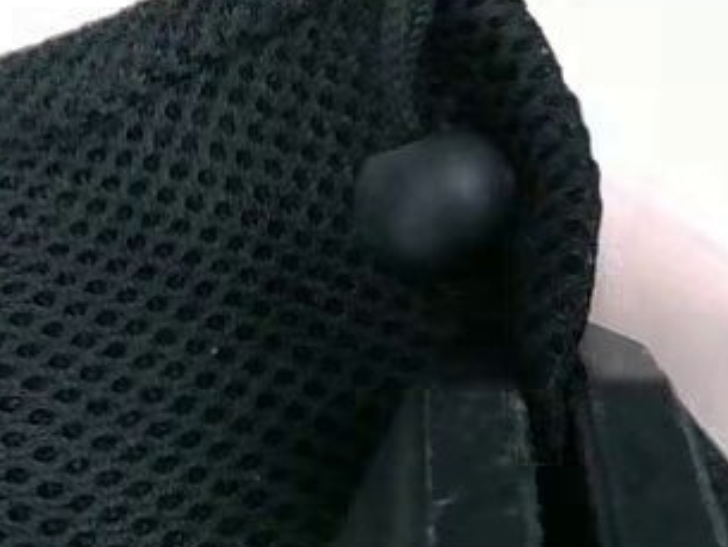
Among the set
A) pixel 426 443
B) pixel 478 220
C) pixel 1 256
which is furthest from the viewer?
pixel 1 256

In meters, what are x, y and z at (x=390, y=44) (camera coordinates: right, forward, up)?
(0.003, 0.097, 0.024)

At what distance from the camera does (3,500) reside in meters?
0.099

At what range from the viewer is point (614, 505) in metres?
0.062

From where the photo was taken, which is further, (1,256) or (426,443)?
(1,256)

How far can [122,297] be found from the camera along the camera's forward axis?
0.370ft

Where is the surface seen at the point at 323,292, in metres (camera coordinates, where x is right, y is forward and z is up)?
(-0.004, 0.106, -0.002)

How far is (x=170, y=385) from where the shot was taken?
106mm

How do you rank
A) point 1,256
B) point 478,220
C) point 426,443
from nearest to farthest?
point 426,443
point 478,220
point 1,256

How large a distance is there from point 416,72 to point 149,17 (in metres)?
0.042

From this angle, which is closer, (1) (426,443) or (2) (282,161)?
(1) (426,443)

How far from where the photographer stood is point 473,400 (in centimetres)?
7.0

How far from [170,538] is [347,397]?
0.023 meters

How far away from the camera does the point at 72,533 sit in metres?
0.097

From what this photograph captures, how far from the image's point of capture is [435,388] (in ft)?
0.234

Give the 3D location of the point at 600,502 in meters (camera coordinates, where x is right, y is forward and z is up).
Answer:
(0.016, 0.063, -0.016)

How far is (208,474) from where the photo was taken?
101 millimetres

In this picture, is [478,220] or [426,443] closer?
[426,443]

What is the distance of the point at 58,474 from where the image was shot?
10.0 cm

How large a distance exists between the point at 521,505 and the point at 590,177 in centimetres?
3.8

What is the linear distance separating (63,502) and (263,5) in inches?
2.35

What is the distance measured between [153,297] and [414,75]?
0.132 ft
